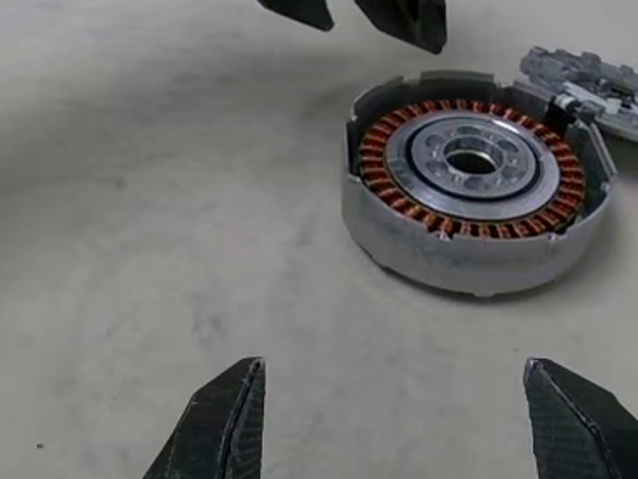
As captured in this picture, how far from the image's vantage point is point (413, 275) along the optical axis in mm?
215

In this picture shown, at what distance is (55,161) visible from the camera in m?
0.262

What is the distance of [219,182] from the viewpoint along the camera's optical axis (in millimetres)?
254

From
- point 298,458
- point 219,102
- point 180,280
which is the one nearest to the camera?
point 298,458

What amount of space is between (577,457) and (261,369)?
4.1cm

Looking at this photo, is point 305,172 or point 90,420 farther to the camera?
point 305,172

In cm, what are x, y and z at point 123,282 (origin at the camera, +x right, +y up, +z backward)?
(-6.1, -1.4, -21.8)

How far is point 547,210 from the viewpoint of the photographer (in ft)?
0.708

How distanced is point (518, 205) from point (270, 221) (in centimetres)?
8.2

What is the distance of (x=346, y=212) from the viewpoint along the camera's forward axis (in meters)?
0.233

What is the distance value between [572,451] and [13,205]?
21.6 centimetres

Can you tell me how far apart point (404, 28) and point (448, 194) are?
8.5 centimetres

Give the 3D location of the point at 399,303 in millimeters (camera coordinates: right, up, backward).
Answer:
(25, -20, -213)

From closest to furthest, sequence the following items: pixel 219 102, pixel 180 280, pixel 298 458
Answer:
pixel 298 458, pixel 180 280, pixel 219 102

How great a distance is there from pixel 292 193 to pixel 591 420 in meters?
0.180

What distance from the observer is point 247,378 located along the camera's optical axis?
9.0 centimetres

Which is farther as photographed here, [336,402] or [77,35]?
[77,35]

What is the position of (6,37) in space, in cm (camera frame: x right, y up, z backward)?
(-14.6, 9.4, -32.9)

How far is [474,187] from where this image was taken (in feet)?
0.730

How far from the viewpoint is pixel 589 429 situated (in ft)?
0.256

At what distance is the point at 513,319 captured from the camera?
20.9cm

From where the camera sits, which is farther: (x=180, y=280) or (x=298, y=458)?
(x=180, y=280)
